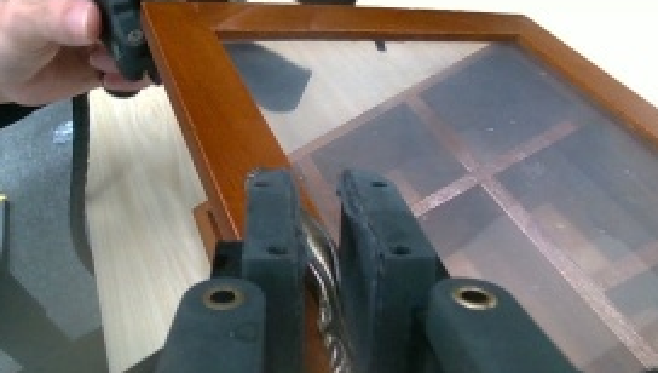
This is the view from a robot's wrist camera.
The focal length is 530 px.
How far away from the viewer does the spot at (516, 95) sit?
A) 13.8 inches
B) 9.7 inches
C) 19.6 inches
D) 6.9 inches
B
Which is nearer to the camera, would you say: the small metal clasp located at (322, 296) or the spot at (52, 287)?
A) the spot at (52, 287)
B) the small metal clasp located at (322, 296)
B
distance camera the spot at (485, 211)
A) 13.1 inches
B) 7.4 inches
C) 23.1 inches
B
For my depth test, please say which of the spot at (615, 354) and the spot at (284, 311) is the farther object.
A) the spot at (284, 311)
B) the spot at (615, 354)
B
What is the distance between the camera and the spot at (448, 211)?
A) 23.9 inches
B) 16.0 inches
C) 10.8 inches
D) 7.2 inches
D
Say whether the spot at (18, 27) is located less than 5 inches from the camera that shot this.
A) No
B) Yes
A
